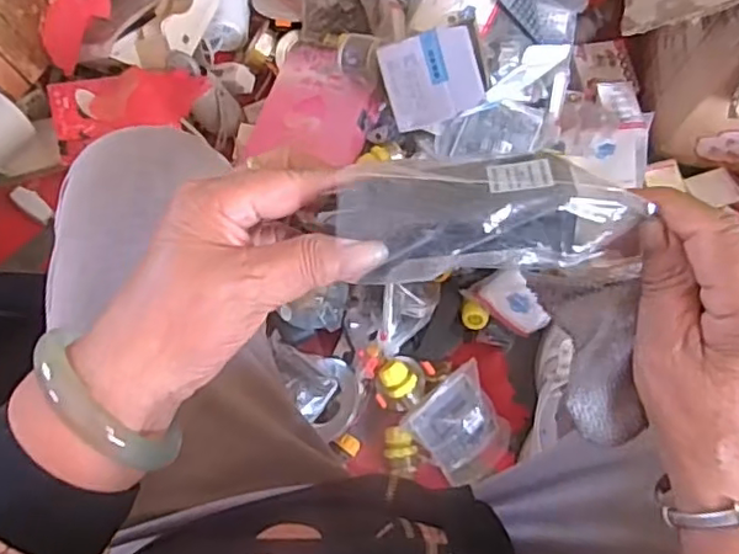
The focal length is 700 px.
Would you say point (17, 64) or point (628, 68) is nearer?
point (17, 64)

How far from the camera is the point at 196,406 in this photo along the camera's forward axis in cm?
42.6

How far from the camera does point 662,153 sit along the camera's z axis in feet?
2.980

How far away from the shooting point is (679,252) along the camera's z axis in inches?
10.85

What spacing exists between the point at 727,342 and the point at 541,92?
25.68 inches

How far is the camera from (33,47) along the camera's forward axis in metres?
0.825

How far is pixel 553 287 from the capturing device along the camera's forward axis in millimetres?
322

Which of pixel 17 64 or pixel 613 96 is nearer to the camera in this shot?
pixel 17 64

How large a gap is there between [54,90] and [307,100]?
0.318m

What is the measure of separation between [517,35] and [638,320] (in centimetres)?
66.5

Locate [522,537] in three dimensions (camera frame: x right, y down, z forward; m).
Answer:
(0.098, 0.167, 0.455)

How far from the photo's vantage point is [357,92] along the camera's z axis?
84.5 cm

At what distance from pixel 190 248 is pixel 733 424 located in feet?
0.703

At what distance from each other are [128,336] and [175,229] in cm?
4.5

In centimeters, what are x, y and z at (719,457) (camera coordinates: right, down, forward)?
(13.4, 6.8, 27.0)

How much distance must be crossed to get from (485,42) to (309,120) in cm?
23.3

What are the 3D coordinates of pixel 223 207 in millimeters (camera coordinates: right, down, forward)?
(-58, -28, 277)

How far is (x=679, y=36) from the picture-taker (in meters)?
0.853

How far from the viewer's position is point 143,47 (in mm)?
880

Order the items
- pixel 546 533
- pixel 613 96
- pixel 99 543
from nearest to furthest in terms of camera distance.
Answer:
pixel 99 543, pixel 546 533, pixel 613 96

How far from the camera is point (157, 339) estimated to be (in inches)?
10.38

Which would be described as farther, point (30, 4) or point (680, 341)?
point (30, 4)

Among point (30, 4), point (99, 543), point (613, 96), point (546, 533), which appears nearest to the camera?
point (99, 543)
